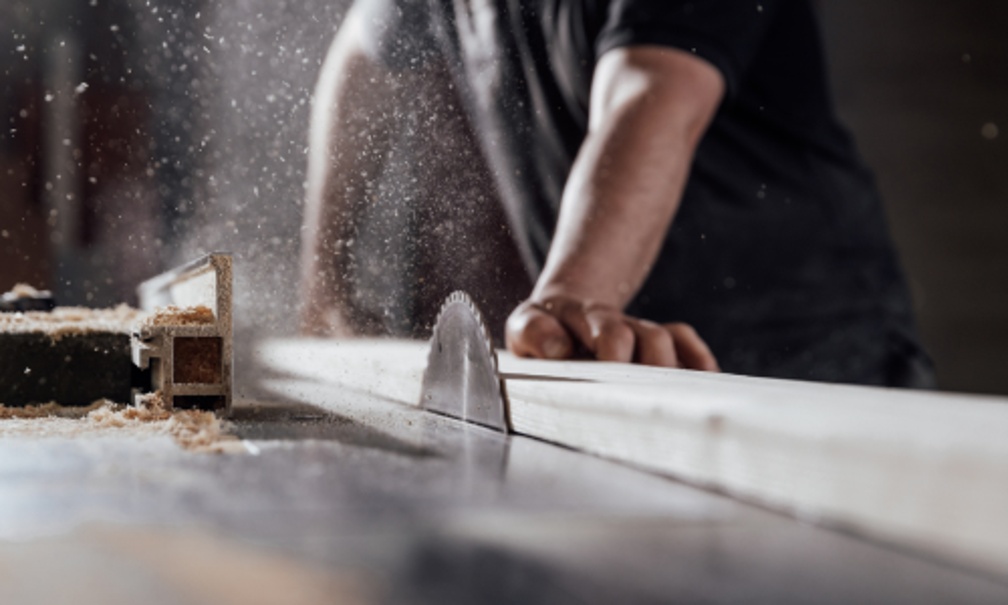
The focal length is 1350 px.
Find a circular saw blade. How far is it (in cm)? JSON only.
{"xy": [464, 368], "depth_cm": 94.4}
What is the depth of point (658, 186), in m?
1.317
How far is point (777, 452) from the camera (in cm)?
68.7
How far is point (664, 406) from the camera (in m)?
0.749
